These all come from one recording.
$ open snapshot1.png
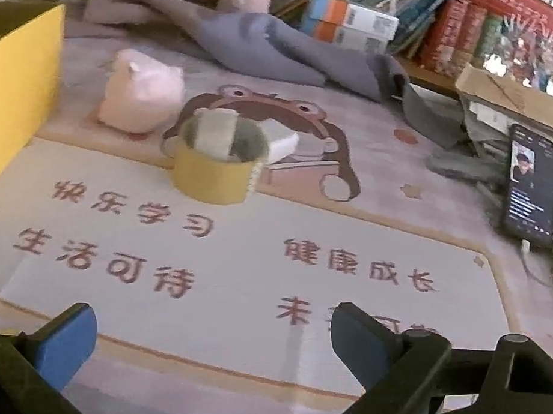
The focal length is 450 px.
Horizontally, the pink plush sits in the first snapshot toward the left.
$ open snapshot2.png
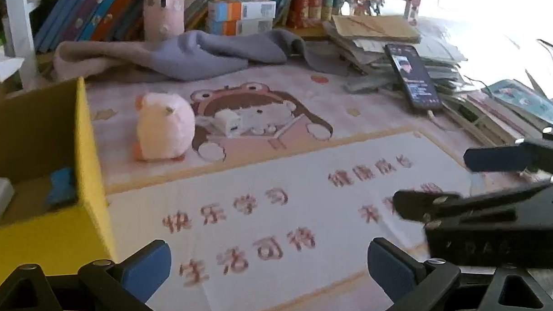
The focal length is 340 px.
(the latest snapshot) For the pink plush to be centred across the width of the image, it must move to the right.
